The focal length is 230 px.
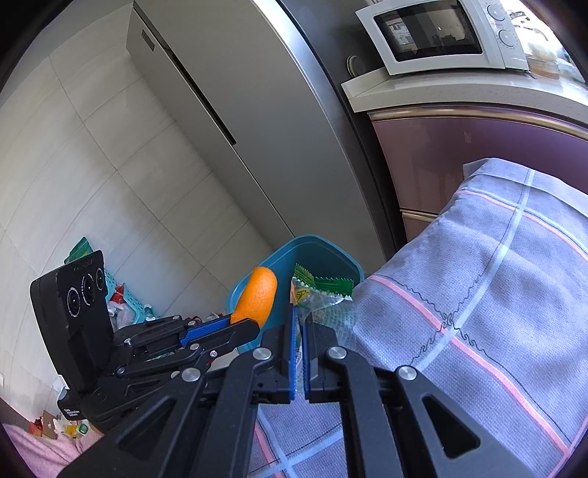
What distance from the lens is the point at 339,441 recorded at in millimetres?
115

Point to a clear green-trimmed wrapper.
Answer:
(323, 294)

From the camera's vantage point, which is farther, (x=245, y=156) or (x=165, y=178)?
(x=165, y=178)

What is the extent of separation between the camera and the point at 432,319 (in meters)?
0.140

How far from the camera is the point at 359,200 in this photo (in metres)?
0.633

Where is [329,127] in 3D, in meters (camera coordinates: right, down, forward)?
(0.081, -0.311, 0.484)

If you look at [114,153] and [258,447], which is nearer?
[258,447]

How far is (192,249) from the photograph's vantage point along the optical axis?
1284 mm

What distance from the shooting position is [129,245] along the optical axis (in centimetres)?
102.7

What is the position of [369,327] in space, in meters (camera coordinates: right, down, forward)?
(0.057, 0.056, 0.163)

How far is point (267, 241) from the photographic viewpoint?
1.549 metres

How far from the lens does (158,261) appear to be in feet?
3.807

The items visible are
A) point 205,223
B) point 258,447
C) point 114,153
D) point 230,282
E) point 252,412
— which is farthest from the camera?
point 230,282

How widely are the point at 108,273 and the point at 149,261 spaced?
0.272m

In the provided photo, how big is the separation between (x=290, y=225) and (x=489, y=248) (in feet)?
3.251

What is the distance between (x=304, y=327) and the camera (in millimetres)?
98

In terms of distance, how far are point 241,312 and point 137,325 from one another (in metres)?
0.115

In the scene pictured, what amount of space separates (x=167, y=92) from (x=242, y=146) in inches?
22.85

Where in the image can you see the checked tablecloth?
(495, 312)
